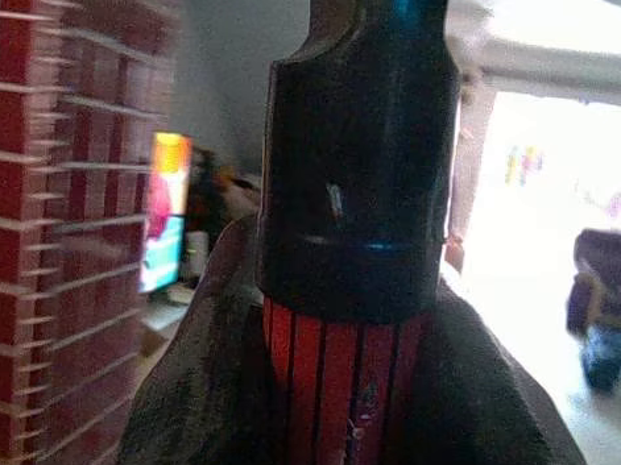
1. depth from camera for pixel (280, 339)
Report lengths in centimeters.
6.4 centimeters
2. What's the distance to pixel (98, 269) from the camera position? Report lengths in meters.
0.447 meters
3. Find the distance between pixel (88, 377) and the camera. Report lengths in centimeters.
46.3 centimeters
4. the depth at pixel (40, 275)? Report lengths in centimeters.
37.5 centimeters
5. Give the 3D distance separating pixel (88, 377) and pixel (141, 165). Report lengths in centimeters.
19.5 centimeters
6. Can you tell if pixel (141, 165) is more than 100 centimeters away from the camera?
no
